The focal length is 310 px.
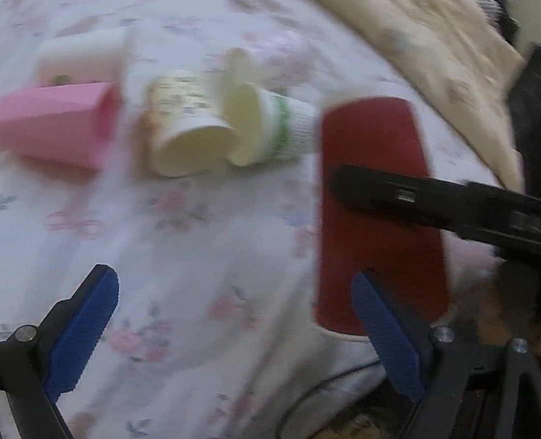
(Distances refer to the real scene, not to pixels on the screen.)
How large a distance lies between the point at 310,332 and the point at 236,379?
7.1 cm

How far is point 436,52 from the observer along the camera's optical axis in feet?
1.40

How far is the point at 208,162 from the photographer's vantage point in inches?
9.90

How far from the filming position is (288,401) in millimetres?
220

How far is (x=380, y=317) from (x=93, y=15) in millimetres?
392

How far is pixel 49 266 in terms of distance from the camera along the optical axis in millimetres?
176

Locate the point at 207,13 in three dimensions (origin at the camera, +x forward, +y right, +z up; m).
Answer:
(0.330, -0.077, 0.269)

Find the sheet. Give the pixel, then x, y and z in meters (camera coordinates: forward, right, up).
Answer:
[143, 244], at (0.221, -0.097, -0.020)

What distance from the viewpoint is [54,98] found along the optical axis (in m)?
0.16

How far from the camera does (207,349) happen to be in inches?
8.39

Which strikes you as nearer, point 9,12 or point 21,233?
point 21,233

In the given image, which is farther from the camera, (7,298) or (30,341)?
(7,298)

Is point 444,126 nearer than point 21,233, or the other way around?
point 21,233

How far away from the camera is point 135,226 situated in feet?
0.73

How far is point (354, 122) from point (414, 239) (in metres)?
0.06

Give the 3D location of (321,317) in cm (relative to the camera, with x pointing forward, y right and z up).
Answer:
(15.1, 2.7, -5.1)

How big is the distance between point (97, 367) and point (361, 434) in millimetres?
294

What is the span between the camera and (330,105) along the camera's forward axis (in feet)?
0.50
